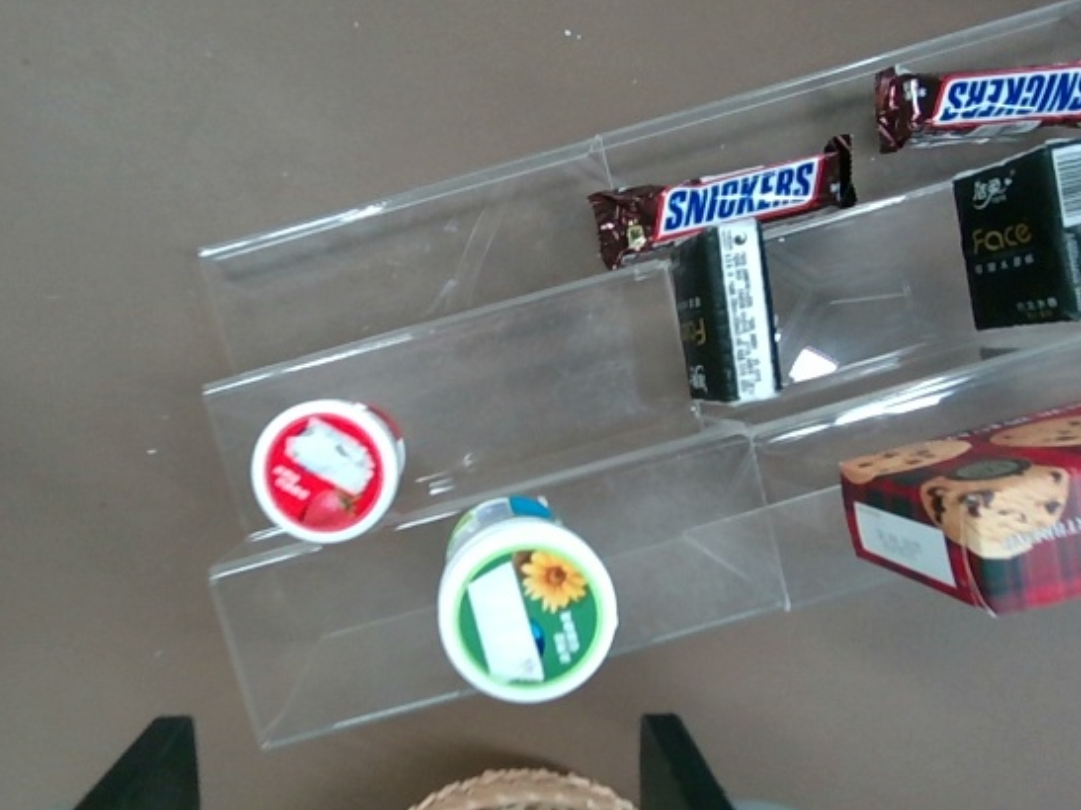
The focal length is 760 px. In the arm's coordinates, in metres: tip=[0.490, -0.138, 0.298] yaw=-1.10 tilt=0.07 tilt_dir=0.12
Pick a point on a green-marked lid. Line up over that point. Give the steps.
Green-marked lid: at (524, 597)
Going straight down, the gripper lands at: (433, 621)
Gap right in the picture ≈ 0.028 m
Gap up in the picture ≈ 0.006 m
Picture right, in the arm's axes = (cos(yaw), sin(yaw)) = (cos(-1.10), sin(-1.10)) = (0.454, -0.891)
Picture up, in the arm's axes = (-sin(yaw), cos(yaw)) = (0.891, 0.454)
Move = gap right × picture right + gap up × picture up = 0.028 × (0.454, -0.891) + 0.006 × (0.891, 0.454) = (0.018, -0.022) m
New position = tip + move = (0.490, -0.138) + (0.018, -0.022) = (0.508, -0.160) m
Length of the move = √(0.018² + (-0.022)²) = 0.028 m
Already lined up (within 0.02 m)? 0.028 ≥ 0.02, so no
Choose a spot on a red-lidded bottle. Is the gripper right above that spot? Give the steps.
Red-lidded bottle: at (327, 471)
Going straight down, the gripper lands at: (433, 621)
Gap right in the picture ≈ -0.040 m
Gap up in the picture ≈ 0.042 m
Picture right, in the arm's axes = (cos(yaw), sin(yaw)) = (cos(-1.10), sin(-1.10)) = (0.454, -0.891)
Picture up, in the arm's axes = (-sin(yaw), cos(yaw)) = (0.891, 0.454)
Move = gap right × picture right + gap up × picture up = -0.040 × (0.454, -0.891) + 0.042 × (0.891, 0.454) = (0.019, 0.055) m
New position = tip + move = (0.490, -0.138) + (0.019, 0.055) = (0.509, -0.083) m
Length of the move = √(0.019² + 0.055²) = 0.058 m
Lined up (within 0.02 m)? 0.058 ≥ 0.02, so no
